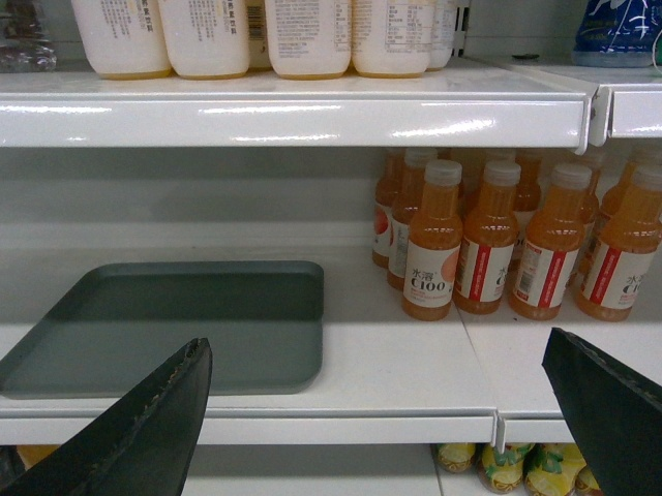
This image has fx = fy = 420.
Estimate the camera's range to point column 430, row 465. [meters] Round it. Number only. Answer: 0.64
the depth at point column 568, row 374, in meters? Round it. Number only. Answer: 0.09
How far away does point column 589, row 435 sit from the point where this was shot, in meters? Round it. Number only. Answer: 0.09
Is point column 146, row 39 more in the foreground than point column 638, row 447? Answer: No
